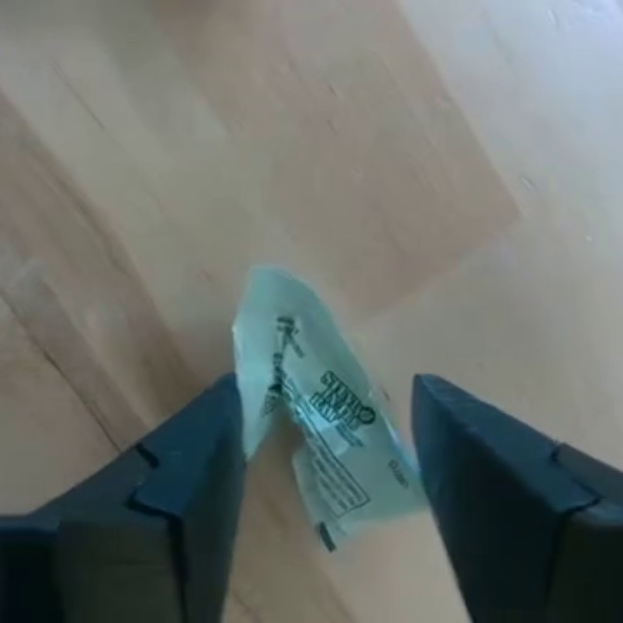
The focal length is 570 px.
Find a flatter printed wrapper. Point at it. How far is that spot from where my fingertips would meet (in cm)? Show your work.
Where the fingertips would meet: at (342, 406), depth ≈ 10.9 cm
Flatter printed wrapper: at (298, 369), depth ≈ 10.1 cm
Ahead = object depth − fingertip depth = 10.1 − 10.9 = -0.8 cm
Right of the fingertips ≈ -0.9 cm
Down from the fingertips ≈ -0.8 cm
Straight-line distance = √(ahead² + right² + down²) = √((-0.8)² + (-0.9)² + (-0.8)²) = 1.4 cm
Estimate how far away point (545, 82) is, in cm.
11.7
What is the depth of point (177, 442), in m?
0.075
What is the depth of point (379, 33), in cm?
11.2
